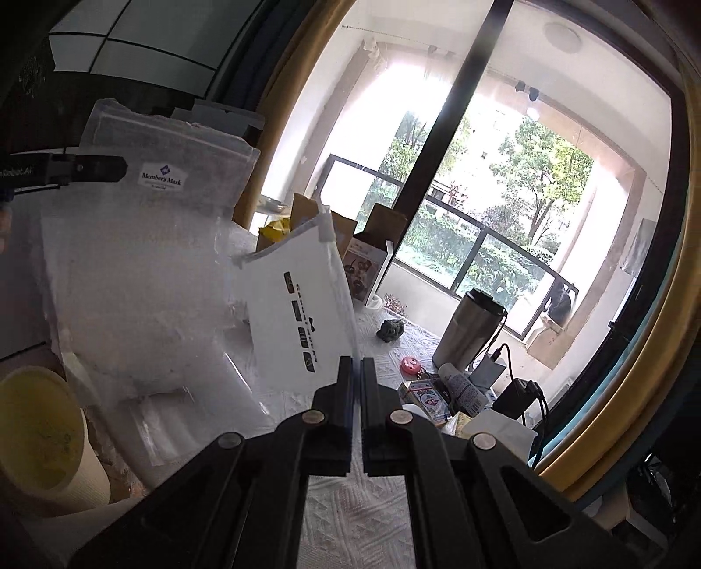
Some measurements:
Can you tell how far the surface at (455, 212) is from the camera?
About 2.049 m.

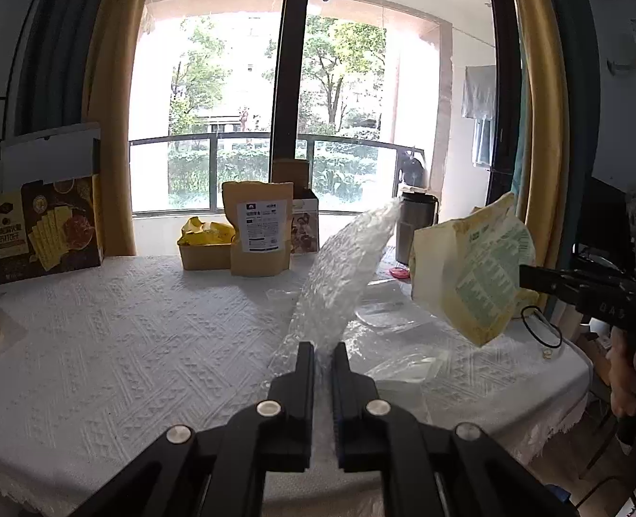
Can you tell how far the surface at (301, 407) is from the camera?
About 0.080 m.

